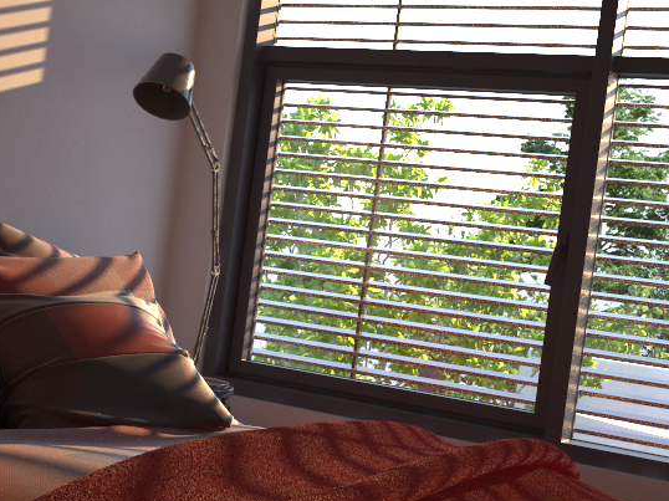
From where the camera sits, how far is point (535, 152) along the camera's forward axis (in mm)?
4111

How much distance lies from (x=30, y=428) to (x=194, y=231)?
2078 mm

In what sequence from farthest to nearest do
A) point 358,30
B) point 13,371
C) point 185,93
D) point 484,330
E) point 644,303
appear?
point 358,30 > point 484,330 > point 644,303 > point 185,93 > point 13,371

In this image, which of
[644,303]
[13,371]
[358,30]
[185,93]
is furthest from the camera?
[358,30]

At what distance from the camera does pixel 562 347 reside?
3884 mm

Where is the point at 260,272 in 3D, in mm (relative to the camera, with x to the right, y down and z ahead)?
(-310, 95, 4622)

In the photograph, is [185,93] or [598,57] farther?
[598,57]

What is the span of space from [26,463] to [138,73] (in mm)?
2498

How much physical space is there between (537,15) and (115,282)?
1.91 metres

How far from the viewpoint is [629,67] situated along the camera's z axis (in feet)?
12.8

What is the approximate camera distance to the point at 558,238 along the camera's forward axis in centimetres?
400

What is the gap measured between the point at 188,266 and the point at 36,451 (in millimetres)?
2436

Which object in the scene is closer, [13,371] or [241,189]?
[13,371]

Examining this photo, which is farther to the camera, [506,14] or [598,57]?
[506,14]

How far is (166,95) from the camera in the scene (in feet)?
12.1

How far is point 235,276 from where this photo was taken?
4613 millimetres

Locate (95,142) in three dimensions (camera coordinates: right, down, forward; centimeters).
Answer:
(-89, -40, 412)

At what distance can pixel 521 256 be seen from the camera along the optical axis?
13.5 ft

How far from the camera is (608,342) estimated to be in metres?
3.93

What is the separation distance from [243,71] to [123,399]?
85.6 inches

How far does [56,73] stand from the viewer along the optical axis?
391 cm

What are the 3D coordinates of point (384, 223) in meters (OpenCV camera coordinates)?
(0.20, -0.11, 4.37)

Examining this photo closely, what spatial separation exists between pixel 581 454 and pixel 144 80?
6.41 ft
